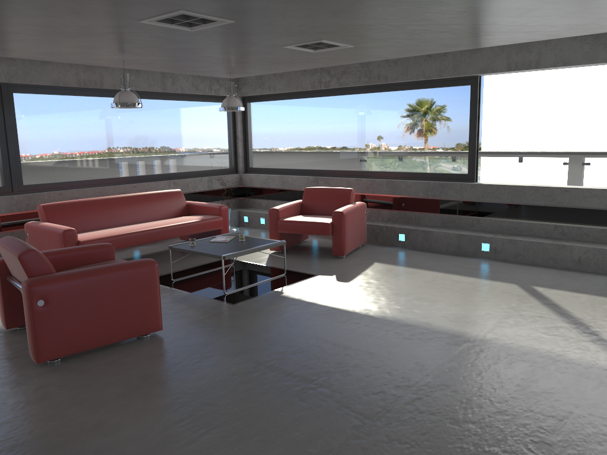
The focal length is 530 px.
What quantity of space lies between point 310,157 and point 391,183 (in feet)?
6.00

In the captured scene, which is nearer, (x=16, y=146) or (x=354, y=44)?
(x=354, y=44)

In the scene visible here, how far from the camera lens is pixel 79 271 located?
410cm

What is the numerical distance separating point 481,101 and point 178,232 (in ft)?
62.3

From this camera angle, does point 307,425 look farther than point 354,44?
No

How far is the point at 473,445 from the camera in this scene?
9.37 feet

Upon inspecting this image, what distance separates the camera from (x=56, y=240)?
618cm

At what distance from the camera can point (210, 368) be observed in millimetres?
3890

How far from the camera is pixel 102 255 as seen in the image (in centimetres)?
514

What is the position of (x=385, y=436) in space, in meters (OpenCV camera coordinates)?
(0.46, 1.18, 2.96)

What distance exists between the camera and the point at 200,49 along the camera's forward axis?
5775 mm

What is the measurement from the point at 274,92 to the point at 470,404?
291 inches

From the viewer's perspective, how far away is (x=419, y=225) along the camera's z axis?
26.3ft

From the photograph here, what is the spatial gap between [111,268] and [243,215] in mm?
5792

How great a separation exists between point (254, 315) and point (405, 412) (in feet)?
7.00

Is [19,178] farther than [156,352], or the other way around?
[19,178]

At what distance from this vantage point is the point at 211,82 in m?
9.63

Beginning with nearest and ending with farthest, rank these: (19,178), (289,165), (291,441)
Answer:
(291,441) < (19,178) < (289,165)

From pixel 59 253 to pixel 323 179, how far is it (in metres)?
5.10

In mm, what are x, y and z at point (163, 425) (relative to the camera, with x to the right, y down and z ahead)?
(-831, 1178, 3131)

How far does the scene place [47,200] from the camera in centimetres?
752

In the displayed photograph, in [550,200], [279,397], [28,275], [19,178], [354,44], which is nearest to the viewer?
[279,397]

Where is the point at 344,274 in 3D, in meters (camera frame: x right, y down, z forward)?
(0.51, 0.57, 6.45)
